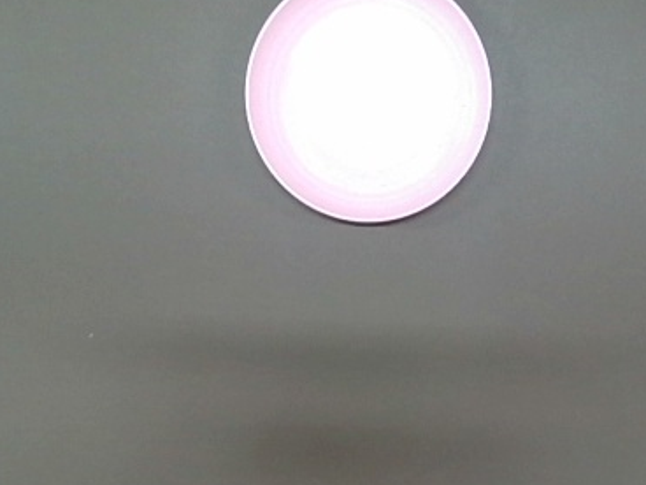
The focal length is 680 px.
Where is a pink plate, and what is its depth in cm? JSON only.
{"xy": [369, 86], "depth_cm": 55.3}
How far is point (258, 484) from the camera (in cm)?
63.5
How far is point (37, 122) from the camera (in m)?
0.572
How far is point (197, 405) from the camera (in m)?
0.620
